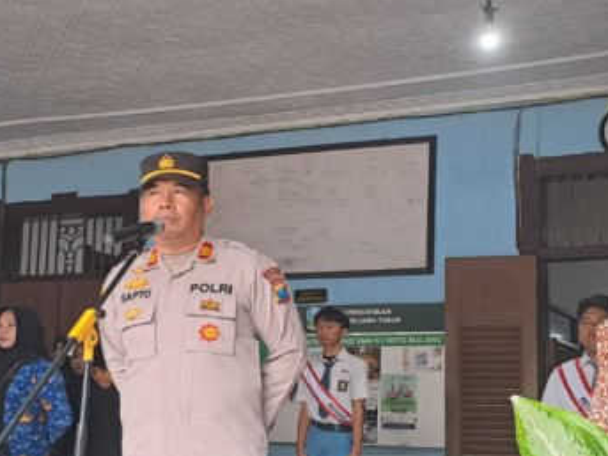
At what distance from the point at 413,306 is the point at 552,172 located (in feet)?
4.00

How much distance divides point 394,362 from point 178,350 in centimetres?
480

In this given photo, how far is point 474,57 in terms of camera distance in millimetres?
6806

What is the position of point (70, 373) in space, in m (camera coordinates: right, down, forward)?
(-1.13, 0.70, 5.38)

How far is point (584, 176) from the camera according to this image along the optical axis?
7193 millimetres

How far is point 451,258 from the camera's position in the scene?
24.4ft

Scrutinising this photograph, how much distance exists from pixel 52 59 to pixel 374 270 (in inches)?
99.1

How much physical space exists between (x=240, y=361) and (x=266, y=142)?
5375mm

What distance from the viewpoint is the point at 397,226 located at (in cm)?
763

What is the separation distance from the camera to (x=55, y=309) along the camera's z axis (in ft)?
28.2

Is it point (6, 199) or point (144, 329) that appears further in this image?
point (6, 199)

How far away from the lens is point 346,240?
7745 millimetres

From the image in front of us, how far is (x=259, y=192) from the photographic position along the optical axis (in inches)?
316

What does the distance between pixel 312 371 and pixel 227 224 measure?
182 cm

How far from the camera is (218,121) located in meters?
8.18

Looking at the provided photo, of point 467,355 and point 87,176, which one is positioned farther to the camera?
point 87,176

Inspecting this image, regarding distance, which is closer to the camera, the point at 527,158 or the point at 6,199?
the point at 527,158

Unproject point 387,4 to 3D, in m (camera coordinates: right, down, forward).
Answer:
(0.43, -1.16, 6.01)

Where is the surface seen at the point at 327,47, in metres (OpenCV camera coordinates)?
(0.13, -1.04, 6.64)

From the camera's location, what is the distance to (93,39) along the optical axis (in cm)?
656

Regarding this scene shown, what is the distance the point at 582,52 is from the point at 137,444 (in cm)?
470

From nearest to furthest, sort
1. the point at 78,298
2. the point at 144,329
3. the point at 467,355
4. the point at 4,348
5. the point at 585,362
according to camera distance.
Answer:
the point at 144,329, the point at 4,348, the point at 585,362, the point at 467,355, the point at 78,298

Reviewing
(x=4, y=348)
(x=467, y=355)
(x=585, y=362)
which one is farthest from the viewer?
(x=467, y=355)
